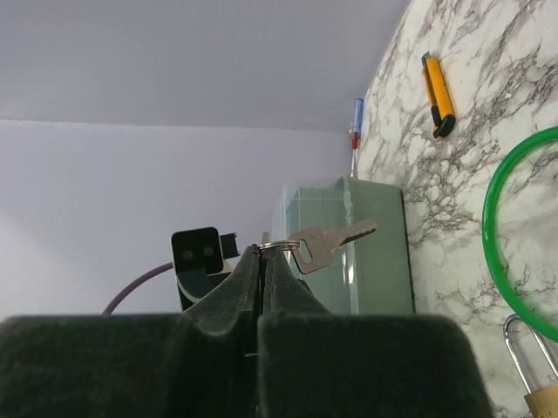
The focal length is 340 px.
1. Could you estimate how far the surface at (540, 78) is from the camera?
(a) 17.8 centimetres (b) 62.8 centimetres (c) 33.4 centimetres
(c)
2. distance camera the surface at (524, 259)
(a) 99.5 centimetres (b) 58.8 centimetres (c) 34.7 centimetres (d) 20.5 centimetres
(c)
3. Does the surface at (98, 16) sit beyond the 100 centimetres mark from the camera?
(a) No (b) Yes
(a)
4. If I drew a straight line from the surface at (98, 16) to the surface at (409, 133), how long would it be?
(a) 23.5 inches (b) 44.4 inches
(a)
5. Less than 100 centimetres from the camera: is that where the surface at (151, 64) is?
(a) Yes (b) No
(a)
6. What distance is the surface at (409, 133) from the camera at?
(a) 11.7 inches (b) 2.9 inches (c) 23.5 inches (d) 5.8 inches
(c)
